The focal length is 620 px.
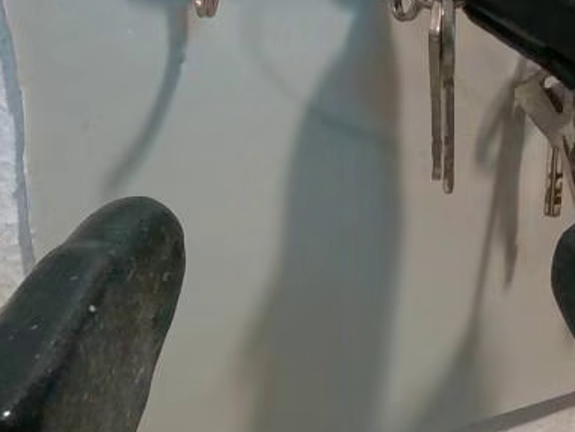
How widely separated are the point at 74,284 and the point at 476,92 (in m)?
0.168

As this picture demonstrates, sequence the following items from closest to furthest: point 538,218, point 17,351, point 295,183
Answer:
1. point 17,351
2. point 295,183
3. point 538,218

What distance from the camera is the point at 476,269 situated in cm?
22.7

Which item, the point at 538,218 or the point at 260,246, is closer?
the point at 260,246

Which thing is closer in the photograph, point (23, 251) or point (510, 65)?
point (23, 251)

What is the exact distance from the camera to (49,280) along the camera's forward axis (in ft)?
0.237

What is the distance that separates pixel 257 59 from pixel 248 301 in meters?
0.076

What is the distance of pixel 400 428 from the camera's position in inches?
9.37

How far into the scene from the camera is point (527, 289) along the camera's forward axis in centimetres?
23.9

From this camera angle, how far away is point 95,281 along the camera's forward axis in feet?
0.236

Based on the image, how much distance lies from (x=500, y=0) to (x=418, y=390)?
15.1cm

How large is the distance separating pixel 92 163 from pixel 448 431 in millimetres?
173

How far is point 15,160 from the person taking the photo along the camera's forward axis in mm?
167

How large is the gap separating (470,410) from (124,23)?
19.4 cm

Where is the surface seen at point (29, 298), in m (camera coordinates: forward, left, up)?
(0.069, 0.028, -0.009)

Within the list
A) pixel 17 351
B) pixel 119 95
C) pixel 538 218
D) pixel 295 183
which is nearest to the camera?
pixel 17 351

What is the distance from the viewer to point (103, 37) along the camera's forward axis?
16.3cm

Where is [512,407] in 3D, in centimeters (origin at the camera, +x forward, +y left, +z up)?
(25.6, -9.5, -8.0)

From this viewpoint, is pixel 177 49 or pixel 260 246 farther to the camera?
pixel 260 246

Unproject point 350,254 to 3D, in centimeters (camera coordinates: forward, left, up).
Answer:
(20.7, -2.2, -1.3)

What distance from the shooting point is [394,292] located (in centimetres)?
21.8

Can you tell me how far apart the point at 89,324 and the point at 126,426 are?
2.0 cm

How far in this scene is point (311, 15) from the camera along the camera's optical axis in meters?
0.179
